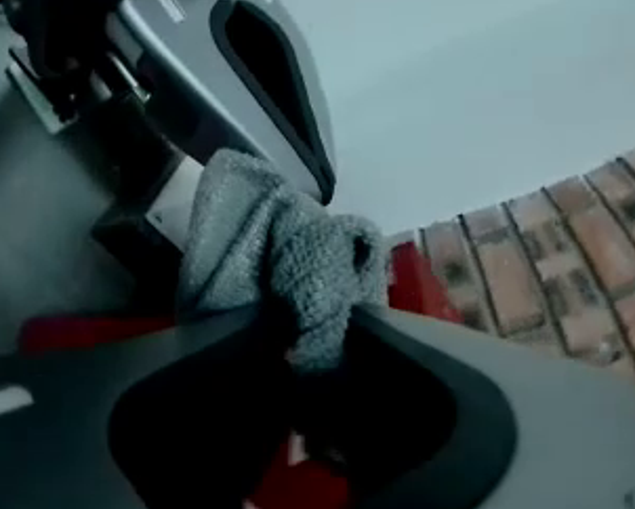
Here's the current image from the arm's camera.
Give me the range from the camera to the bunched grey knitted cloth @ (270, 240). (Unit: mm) It's 109 millimetres away.
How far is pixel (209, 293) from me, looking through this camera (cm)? Depth: 10.8 centimetres.
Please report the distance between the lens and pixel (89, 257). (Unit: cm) Roughly 54.2 centimetres.
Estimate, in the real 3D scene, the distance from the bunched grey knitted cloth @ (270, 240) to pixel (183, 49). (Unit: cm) Somewhere around 6.9 centimetres.
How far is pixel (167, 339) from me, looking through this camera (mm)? Maybe 83 millimetres.
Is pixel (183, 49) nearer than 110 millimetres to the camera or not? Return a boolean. True
